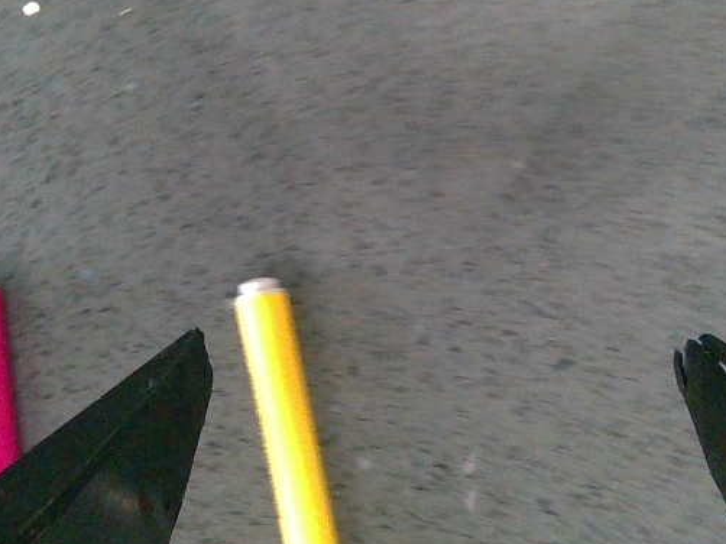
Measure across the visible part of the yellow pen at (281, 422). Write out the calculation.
True span ≈ 1.6 cm
Edge pixels: (260, 427), (311, 417)
Apparent span = √((311 − 260)² + (427 − 417)²) = 52 px
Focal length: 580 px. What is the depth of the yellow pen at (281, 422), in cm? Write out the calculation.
Depth = focal length × true span ÷ apparent span = 580 × 1.6 ÷ 52 = 17.8 cm
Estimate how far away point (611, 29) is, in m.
0.210
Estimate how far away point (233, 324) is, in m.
0.199
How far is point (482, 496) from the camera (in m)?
0.182
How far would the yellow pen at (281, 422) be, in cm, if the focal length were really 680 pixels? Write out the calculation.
Depth = focal length × true span ÷ apparent span = 680 × 1.6 ÷ 52 = 20.9 cm
